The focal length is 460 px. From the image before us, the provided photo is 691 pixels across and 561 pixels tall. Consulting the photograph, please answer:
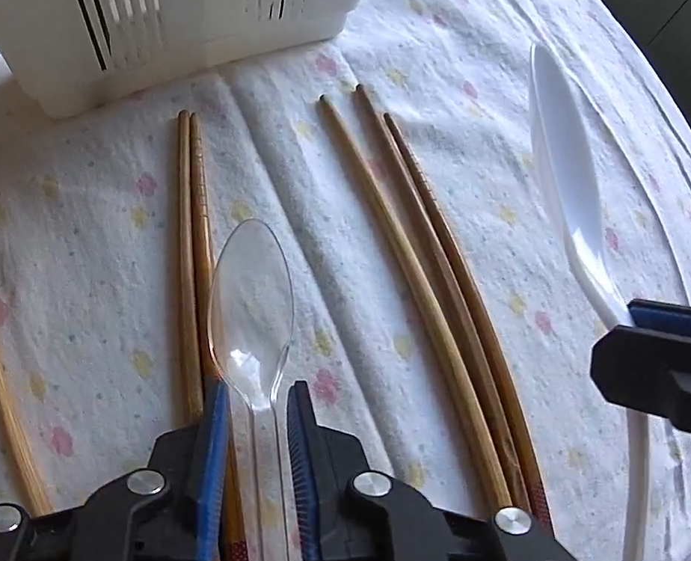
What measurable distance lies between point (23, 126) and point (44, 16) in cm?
6.0

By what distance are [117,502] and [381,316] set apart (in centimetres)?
10.2

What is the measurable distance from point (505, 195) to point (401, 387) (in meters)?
0.09

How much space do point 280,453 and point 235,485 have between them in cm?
1.7

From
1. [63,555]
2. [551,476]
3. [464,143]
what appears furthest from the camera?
[464,143]

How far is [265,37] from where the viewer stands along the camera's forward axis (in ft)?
0.52

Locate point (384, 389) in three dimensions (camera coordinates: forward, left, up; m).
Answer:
(0.144, -0.013, -0.034)

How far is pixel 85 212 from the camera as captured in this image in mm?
137

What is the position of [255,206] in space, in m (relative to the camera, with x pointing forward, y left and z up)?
(0.151, 0.030, 0.025)

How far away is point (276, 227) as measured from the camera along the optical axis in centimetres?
15.0

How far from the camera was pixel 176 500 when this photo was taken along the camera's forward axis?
7.2 centimetres

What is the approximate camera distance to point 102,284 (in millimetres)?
132

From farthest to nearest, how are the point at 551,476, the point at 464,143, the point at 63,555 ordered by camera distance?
the point at 464,143, the point at 551,476, the point at 63,555

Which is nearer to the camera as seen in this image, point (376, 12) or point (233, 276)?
point (233, 276)

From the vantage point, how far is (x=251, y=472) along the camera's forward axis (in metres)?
0.13

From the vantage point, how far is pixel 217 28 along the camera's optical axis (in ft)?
0.47

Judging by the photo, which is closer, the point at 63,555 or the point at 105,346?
the point at 63,555

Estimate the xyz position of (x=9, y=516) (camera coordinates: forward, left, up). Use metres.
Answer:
(0.055, 0.055, -0.041)

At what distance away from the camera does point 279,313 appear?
14.3cm

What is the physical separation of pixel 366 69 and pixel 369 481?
0.16 metres

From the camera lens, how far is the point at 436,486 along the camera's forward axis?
140 millimetres

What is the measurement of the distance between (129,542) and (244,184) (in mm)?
121

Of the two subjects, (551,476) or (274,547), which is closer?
(274,547)
